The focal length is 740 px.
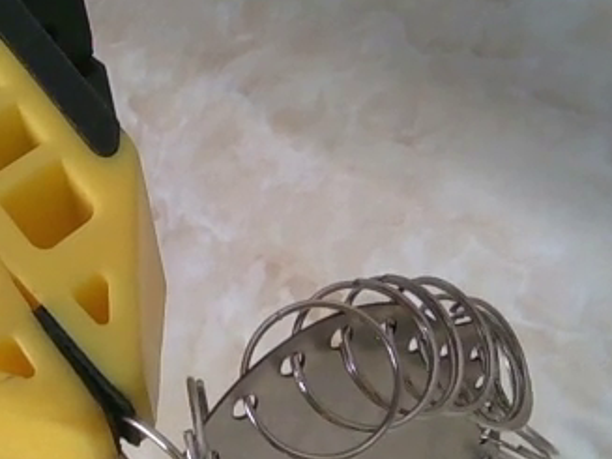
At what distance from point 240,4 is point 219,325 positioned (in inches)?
7.61

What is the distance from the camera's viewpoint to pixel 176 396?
1.037ft

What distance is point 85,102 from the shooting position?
0.343ft

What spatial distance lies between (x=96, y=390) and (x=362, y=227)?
214mm

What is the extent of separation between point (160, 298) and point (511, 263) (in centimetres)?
17.2

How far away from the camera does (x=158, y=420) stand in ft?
1.035

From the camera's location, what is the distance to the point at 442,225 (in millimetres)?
275

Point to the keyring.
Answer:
(397, 433)

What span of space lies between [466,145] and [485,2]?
66 millimetres

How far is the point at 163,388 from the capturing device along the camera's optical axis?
0.322 metres

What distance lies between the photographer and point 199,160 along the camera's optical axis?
37.7 centimetres

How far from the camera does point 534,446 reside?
8.82 inches

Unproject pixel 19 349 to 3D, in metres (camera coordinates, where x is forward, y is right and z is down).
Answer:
(0.089, -0.036, 0.015)

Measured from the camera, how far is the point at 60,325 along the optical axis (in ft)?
0.295

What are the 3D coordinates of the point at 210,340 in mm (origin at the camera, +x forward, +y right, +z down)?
(318, -42, 48)

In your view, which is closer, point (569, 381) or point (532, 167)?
point (569, 381)

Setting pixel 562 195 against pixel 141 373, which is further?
pixel 562 195

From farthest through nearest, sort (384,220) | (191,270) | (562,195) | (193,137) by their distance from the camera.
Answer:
(193,137) → (191,270) → (384,220) → (562,195)
